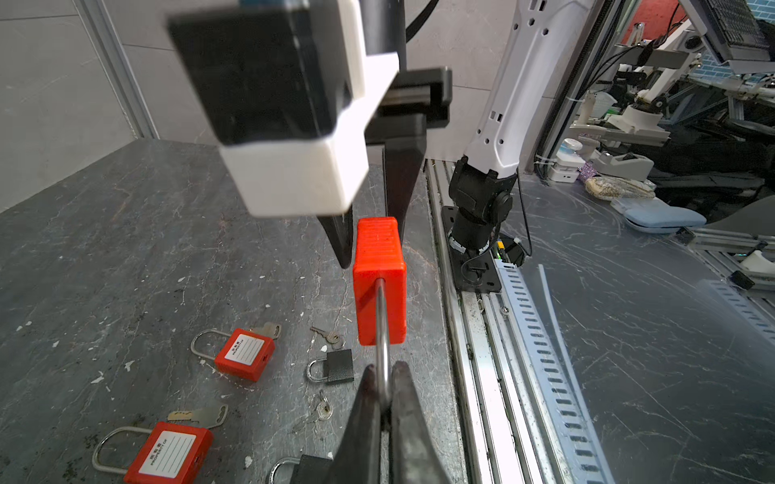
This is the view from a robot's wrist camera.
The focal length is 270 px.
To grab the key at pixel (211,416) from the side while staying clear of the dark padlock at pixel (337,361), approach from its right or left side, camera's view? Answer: Left
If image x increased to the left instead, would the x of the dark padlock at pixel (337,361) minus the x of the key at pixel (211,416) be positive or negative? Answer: Negative
